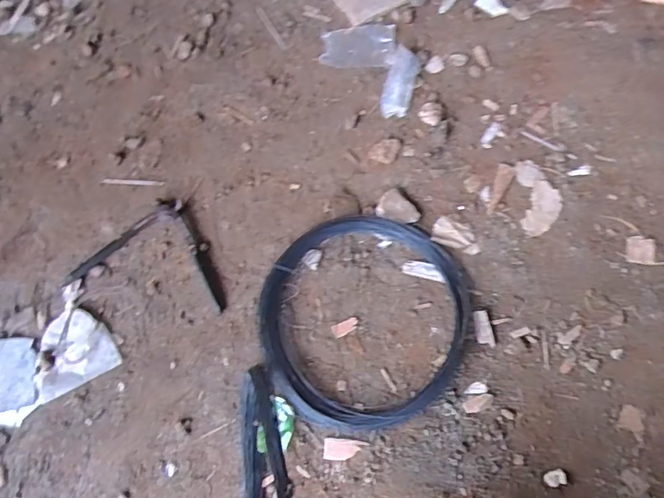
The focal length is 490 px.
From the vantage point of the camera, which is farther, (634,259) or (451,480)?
(634,259)

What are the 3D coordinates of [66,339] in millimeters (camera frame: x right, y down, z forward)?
(-405, 137, 749)

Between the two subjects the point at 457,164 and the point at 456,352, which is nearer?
the point at 456,352

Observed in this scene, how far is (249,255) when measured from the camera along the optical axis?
784 mm

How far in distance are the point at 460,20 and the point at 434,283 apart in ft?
1.83

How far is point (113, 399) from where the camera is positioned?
71.4cm

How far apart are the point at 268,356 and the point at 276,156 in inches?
13.78

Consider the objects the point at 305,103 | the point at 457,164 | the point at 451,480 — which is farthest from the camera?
the point at 305,103

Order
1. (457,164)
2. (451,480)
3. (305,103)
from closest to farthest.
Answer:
(451,480) → (457,164) → (305,103)

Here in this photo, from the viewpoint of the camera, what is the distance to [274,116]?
0.89m

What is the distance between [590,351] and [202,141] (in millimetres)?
699

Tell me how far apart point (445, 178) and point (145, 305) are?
1.723 ft

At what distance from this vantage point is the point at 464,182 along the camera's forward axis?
81.0 centimetres

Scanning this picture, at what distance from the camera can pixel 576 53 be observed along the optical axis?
89.5 cm

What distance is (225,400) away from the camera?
2.244 ft

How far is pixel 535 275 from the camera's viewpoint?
28.59 inches

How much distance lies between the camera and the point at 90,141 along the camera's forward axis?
0.90 meters

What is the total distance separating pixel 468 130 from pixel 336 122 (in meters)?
0.23

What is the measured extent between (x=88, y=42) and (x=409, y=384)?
89.7 cm

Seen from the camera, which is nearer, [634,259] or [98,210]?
[634,259]

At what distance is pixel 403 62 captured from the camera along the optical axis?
2.958 feet

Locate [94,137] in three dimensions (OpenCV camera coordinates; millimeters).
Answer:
(-438, -205, 904)

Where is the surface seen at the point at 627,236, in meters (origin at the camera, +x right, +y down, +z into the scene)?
(0.442, -0.019, 0.736)
